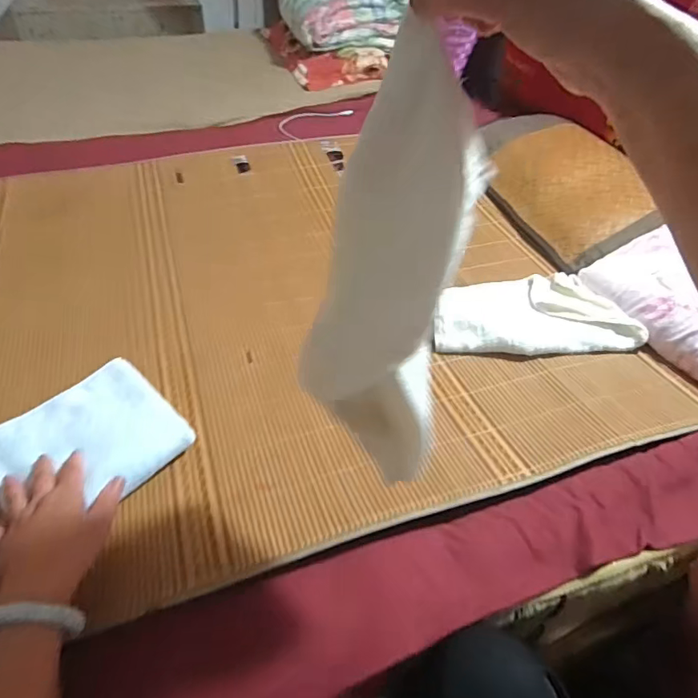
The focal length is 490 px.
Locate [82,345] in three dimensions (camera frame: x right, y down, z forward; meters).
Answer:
(-0.393, -0.005, 0.715)

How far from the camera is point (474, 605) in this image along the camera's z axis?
1.605ft

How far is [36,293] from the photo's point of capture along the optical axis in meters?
0.788

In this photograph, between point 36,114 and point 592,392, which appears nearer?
point 592,392

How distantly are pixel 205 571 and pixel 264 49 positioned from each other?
1.914m

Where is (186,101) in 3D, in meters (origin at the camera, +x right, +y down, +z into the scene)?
(-0.519, -0.792, 1.552)

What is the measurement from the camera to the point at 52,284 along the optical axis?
81.2 cm

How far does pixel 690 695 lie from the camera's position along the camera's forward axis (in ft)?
1.860

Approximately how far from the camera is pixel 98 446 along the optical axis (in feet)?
1.783

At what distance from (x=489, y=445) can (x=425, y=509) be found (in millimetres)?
134

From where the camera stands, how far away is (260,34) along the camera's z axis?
201.3 centimetres

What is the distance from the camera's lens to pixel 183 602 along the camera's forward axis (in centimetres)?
45.7

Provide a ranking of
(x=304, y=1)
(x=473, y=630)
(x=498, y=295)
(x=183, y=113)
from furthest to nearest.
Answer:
(x=304, y=1)
(x=183, y=113)
(x=498, y=295)
(x=473, y=630)

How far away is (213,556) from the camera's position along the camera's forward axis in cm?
49.5

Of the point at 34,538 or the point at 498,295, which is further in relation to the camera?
the point at 498,295

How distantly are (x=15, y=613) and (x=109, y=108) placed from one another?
156.6cm

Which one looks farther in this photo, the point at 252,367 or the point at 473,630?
the point at 252,367

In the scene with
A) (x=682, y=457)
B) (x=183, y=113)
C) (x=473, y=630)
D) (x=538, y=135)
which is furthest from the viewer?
(x=183, y=113)

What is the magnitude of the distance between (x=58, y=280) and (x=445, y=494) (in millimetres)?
710

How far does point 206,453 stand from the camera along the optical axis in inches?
23.39

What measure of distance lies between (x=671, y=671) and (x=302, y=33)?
182.2 centimetres

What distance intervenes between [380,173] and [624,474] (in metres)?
0.488

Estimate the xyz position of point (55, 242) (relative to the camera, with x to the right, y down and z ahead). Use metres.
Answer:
(-0.533, -0.195, 0.880)
